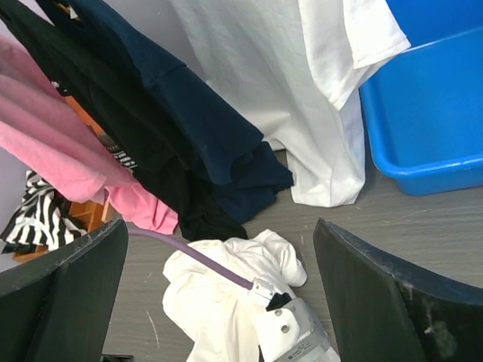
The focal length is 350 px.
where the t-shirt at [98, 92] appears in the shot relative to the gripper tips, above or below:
Above
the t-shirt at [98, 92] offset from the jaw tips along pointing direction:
12.4 inches
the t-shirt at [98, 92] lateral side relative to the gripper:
Left
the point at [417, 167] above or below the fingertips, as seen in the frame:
Above
